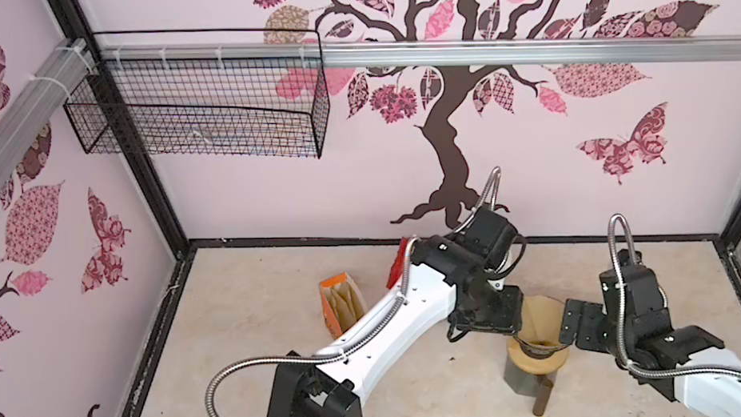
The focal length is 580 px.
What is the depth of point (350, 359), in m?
0.580
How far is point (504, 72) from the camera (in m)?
1.002
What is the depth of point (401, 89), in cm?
101.8
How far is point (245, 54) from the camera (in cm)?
92.6
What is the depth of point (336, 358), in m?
0.578
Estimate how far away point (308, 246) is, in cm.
124.3
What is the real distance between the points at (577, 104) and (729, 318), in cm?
50.2
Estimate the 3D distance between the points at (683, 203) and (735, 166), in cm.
12.0
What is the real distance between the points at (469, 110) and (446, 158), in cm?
11.7
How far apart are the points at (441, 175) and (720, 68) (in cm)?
53.0
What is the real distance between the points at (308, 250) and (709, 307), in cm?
81.8
